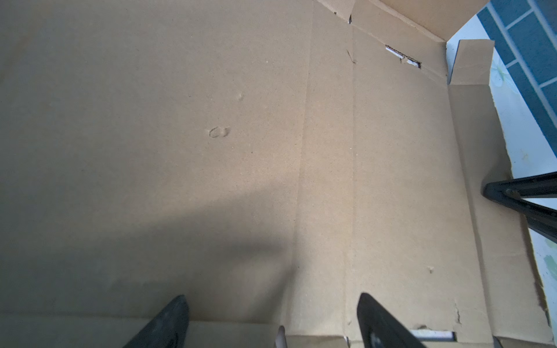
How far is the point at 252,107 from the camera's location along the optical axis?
0.476 feet

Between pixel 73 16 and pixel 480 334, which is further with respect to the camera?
pixel 480 334

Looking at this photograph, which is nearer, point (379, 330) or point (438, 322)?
point (379, 330)

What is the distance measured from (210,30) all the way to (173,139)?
91mm

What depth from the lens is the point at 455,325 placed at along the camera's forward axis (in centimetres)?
16.1

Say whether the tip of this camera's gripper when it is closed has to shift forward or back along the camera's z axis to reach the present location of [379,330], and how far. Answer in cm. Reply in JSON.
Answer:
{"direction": "back", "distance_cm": 2.2}

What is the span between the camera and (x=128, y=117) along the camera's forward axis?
116 millimetres

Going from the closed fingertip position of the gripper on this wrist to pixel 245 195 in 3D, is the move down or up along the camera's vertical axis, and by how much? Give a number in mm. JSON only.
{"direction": "up", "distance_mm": 47}

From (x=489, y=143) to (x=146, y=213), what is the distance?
37.2cm

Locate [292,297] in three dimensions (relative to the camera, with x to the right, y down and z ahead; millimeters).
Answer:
(14, 62, 121)

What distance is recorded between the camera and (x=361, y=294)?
0.09 metres

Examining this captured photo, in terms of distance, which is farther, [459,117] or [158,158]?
[459,117]

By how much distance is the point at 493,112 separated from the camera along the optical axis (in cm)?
26.4

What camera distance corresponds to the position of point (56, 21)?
0.12m

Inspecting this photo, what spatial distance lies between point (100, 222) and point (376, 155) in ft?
0.67

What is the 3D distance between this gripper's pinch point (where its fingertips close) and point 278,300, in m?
0.03

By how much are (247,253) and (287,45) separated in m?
0.17

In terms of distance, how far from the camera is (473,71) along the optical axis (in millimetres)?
261

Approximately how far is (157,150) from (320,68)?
15.5cm

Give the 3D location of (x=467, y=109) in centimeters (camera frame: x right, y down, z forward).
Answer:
(25.1, -9.6, 24.8)

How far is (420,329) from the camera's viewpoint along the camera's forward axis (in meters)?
0.15

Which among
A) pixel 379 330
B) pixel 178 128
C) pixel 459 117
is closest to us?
pixel 379 330

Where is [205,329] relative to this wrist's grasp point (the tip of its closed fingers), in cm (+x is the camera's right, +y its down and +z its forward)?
(-3.3, 1.7, 0.8)

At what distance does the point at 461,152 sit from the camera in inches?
8.82

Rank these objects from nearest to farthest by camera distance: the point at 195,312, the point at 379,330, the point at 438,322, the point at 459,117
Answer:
the point at 379,330 → the point at 195,312 → the point at 438,322 → the point at 459,117

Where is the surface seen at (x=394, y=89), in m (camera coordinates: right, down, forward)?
(0.134, -0.102, 0.212)

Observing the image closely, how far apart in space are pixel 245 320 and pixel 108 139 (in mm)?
123
